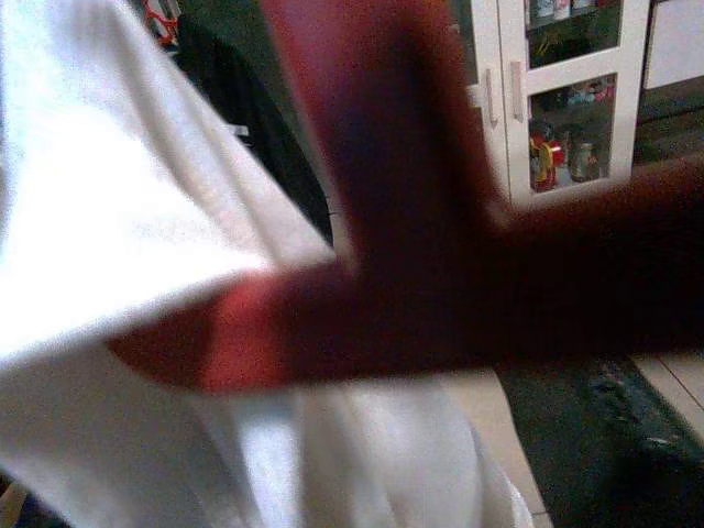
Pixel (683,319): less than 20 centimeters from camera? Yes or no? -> yes
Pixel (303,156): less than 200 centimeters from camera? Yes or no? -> yes
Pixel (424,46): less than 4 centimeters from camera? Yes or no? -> no
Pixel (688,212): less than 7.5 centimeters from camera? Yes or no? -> no
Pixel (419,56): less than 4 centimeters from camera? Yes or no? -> no
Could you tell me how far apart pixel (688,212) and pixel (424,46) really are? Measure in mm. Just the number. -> 69
